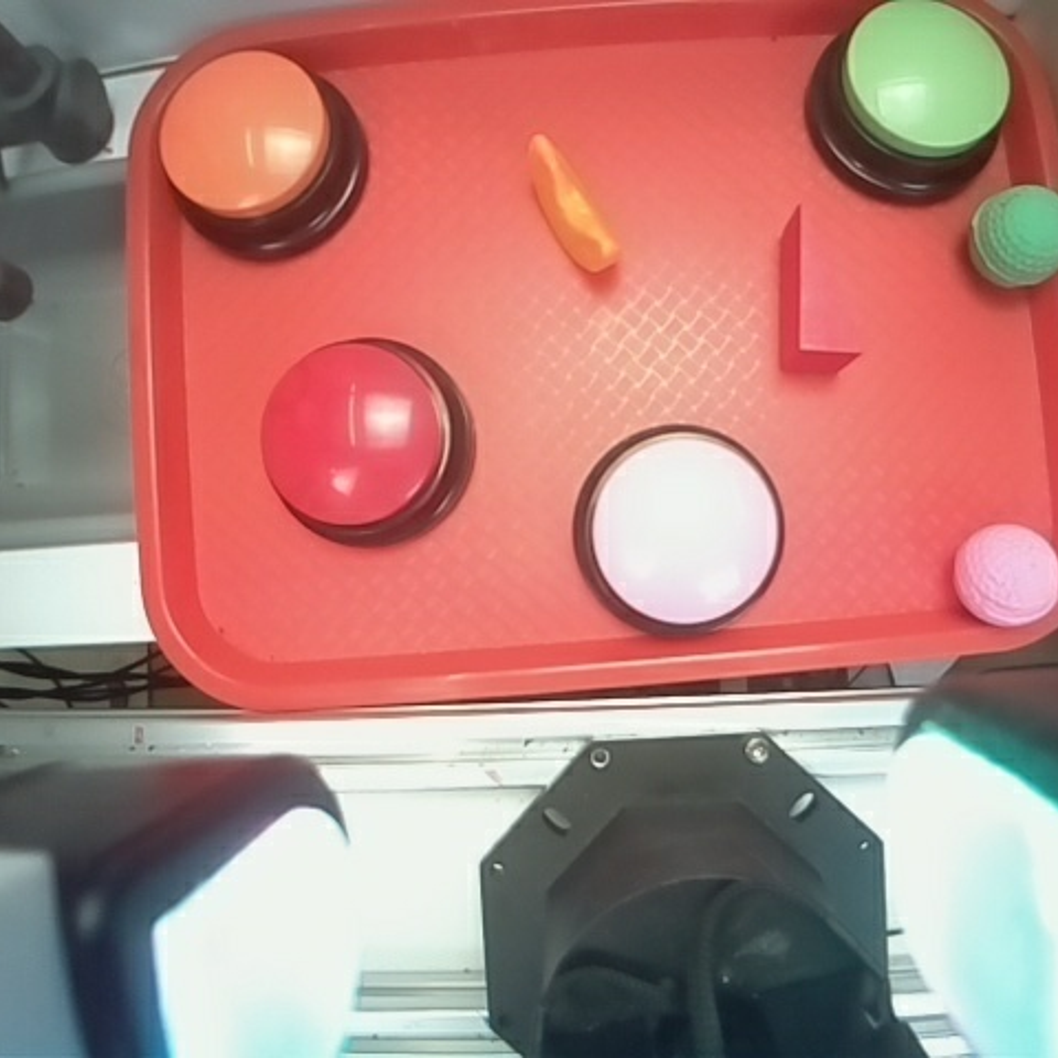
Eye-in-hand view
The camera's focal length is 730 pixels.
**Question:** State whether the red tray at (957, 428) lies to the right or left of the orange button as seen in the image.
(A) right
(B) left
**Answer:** A

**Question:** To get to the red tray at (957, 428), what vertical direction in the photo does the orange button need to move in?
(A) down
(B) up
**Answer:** A

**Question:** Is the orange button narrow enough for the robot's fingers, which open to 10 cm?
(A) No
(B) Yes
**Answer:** B

